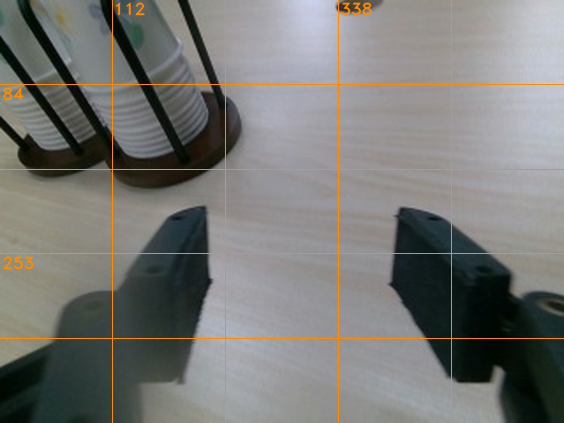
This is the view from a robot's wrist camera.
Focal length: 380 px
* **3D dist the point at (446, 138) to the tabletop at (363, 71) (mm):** 106
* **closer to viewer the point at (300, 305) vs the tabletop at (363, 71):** point at (300, 305)
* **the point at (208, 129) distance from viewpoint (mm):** 281
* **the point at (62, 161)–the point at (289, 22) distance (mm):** 273
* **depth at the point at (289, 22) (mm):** 414
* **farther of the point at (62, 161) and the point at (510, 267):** point at (62, 161)
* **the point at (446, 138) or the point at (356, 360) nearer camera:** point at (356, 360)
